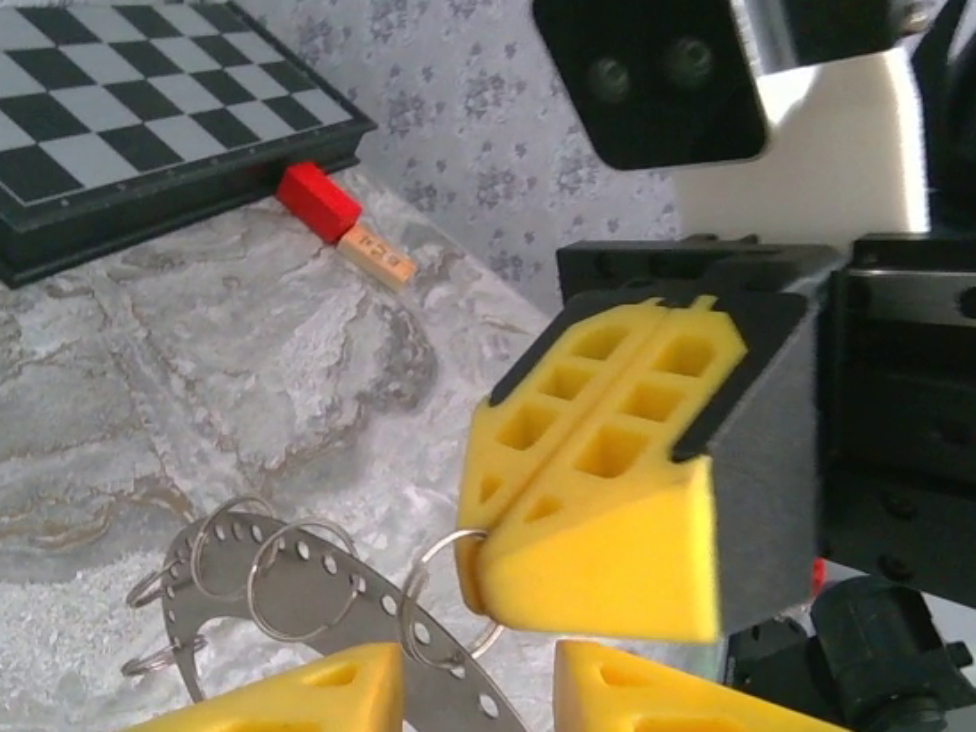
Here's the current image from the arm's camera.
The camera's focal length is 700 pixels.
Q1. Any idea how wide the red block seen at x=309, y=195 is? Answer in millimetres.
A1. 40

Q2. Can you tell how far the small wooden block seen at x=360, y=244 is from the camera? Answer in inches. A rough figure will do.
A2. 22

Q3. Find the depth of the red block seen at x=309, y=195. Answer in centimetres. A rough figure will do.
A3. 54

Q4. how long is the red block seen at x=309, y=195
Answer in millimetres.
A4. 66

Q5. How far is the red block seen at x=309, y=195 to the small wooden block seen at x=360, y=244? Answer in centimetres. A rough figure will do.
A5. 5

